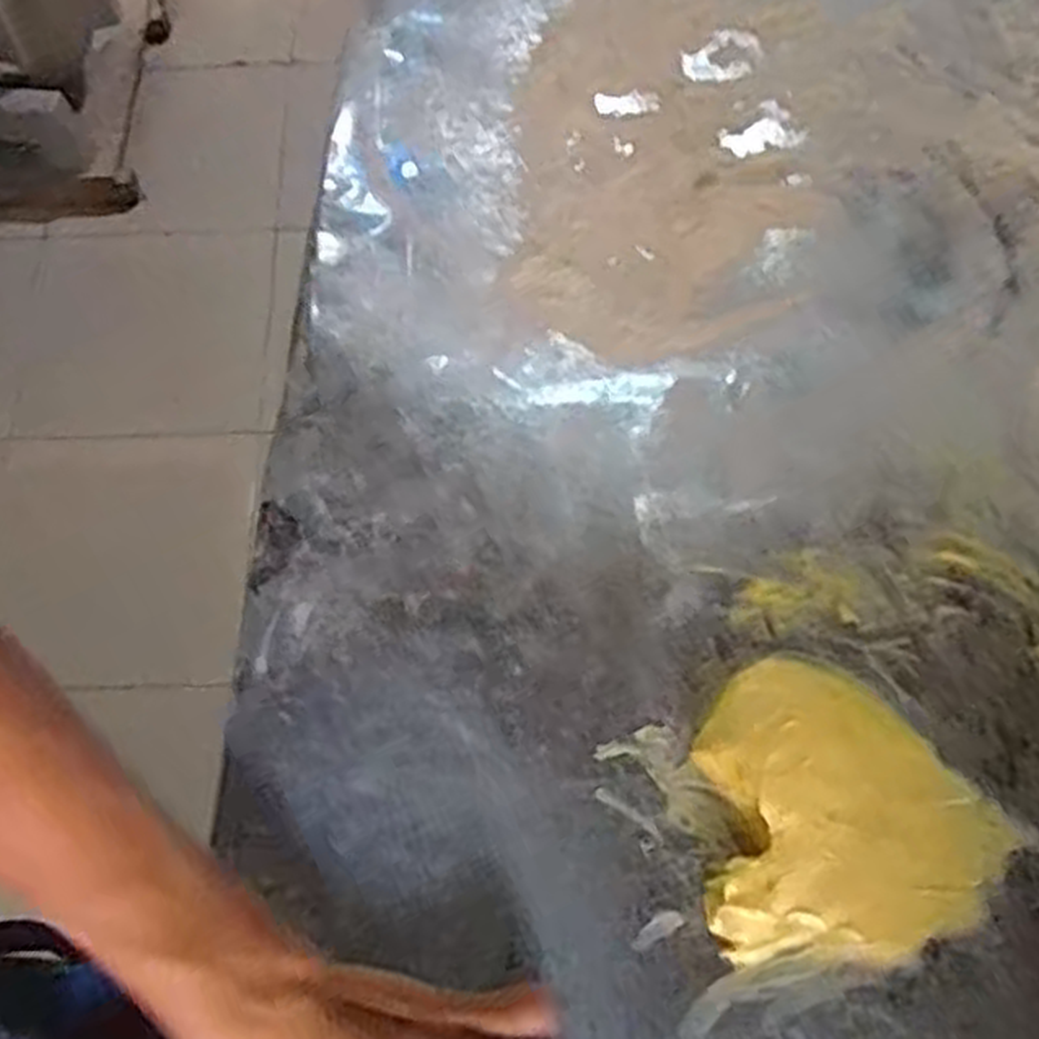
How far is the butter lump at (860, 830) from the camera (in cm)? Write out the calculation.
Endpoints: (709, 879), (1002, 879)
Physical span ≈ 11.8 cm
Span in pixels = 1002 - 709 = 293 px
Focal length ≈ 1020 px
Depth = focal length · physical span / span in pixels = 1020 · 11.8 / 293 = 41.1 cm
